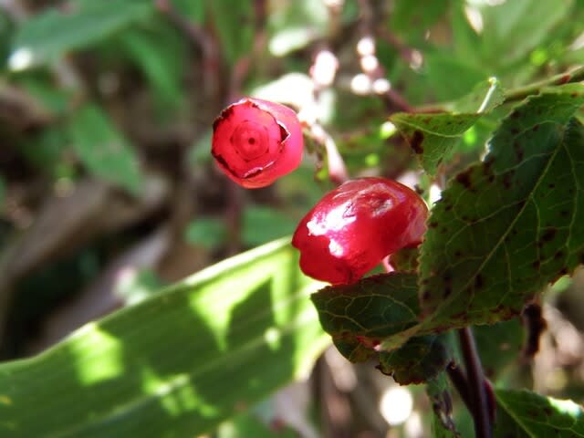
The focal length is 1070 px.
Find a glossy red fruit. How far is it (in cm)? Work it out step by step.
Position in the image: (359, 228)
Edge pixels: (300, 258), (420, 197)
Apparent size = √((420 − 300)² + (258 − 197)²) = 135 px
True size ≈ 1.2 cm
Distance from the camera = focal length × true size / apparent size = 1070 × 1.2 / 135 = 9.5 cm
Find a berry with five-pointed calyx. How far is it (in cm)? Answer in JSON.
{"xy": [256, 141], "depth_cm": 9.4}
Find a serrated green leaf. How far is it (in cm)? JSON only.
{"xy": [368, 312], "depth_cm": 9.3}
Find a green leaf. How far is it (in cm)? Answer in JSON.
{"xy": [447, 125], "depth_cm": 9.1}
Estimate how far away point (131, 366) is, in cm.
12.2
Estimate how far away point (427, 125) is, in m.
0.092
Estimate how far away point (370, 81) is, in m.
0.137
